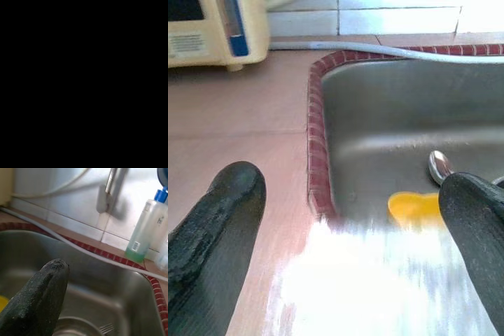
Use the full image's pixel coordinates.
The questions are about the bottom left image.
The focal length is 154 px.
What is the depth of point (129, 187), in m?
0.453
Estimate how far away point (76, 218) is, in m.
0.505
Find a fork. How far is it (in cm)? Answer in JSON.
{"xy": [104, 327], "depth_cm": 40.7}
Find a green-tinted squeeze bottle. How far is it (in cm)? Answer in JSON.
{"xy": [145, 231], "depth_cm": 42.7}
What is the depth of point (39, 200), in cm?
49.9
